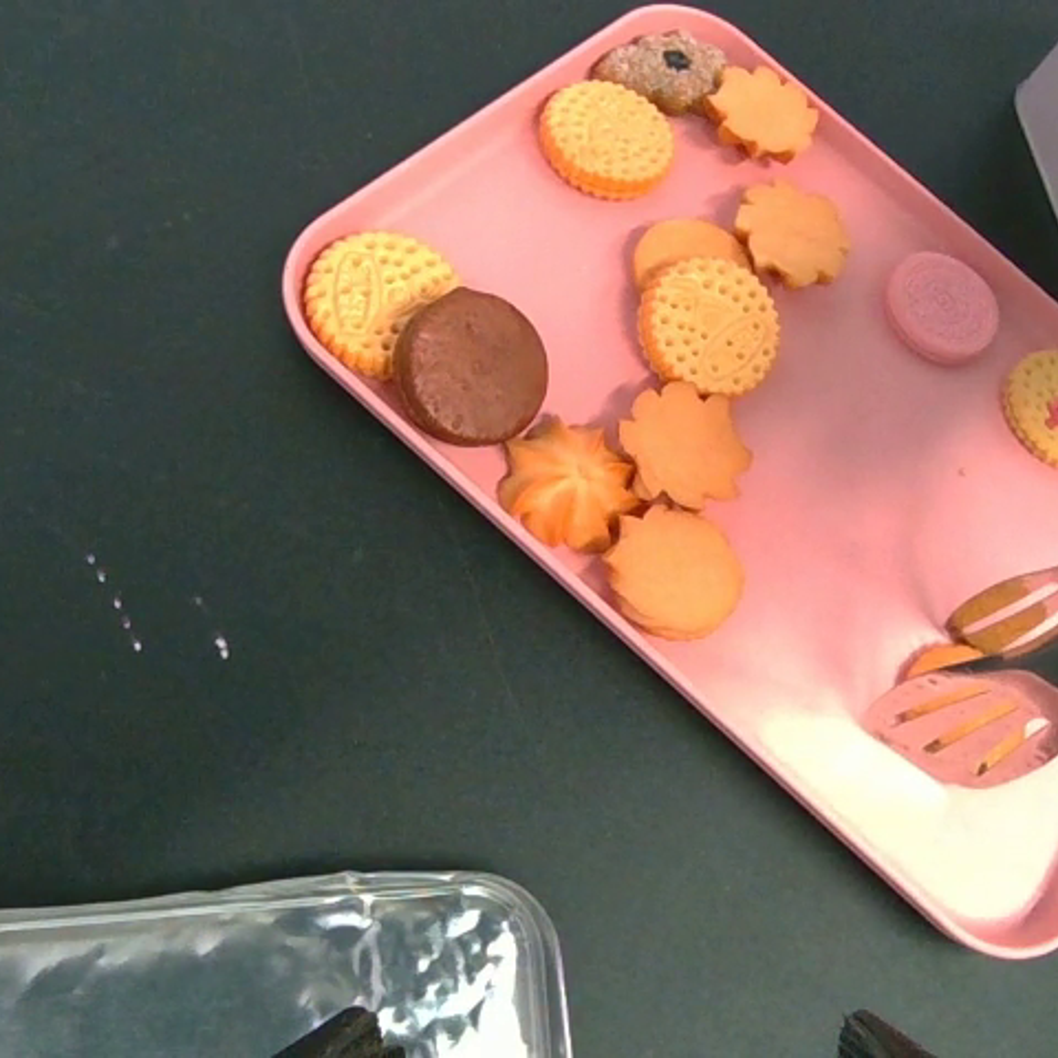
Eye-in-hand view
Measured across, the dark brown cookie near (470, 351) comes to 4.5 centimetres.
The orange cookie near (787, 221) appears at a camera distance of 33.6 centimetres.
The estimated width of the pale pink cookie near (944, 309) is 4.4 centimetres.
The real-world distance between the orange cookie near (787, 221) and the pink tray near (898, 505) is approximately 10.7 centimetres.
The width across the orange cookie near (787, 221) works out to 4.1 centimetres.
Measured point to point, the pale pink cookie near (944, 309) and the dark brown cookie near (470, 351) are 18.4 centimetres apart.
